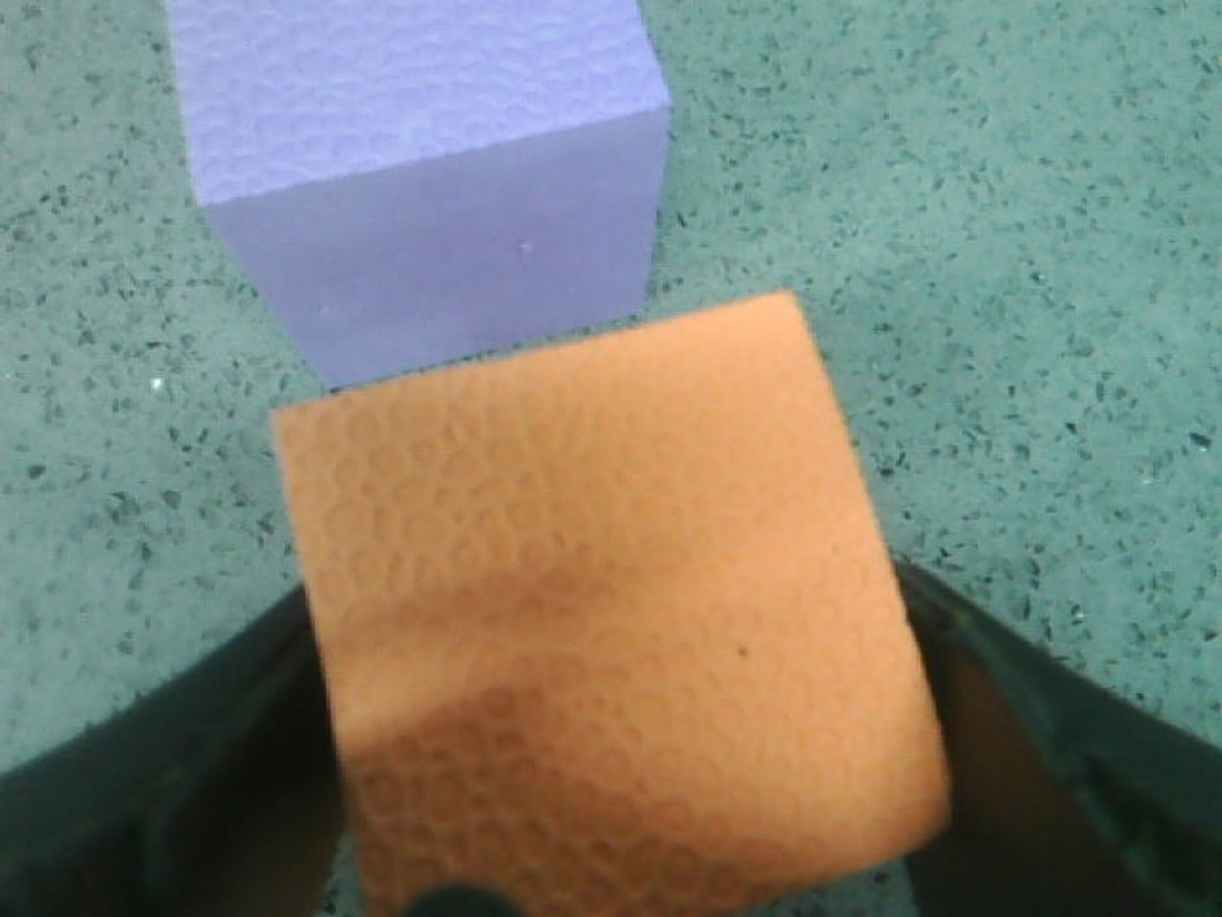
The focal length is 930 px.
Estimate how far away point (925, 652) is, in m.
0.096
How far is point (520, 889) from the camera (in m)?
0.085
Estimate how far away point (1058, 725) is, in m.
0.077
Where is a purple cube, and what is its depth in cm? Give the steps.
Position in the image: (426, 176)
Edges: (195, 192), (657, 192)
Apparent size = 657 - 195 = 462 px
Physical size ~ 6.2 cm
Depth = focal length * physical size / apparent size = 930 * 6.2 / 462 = 12.5 cm
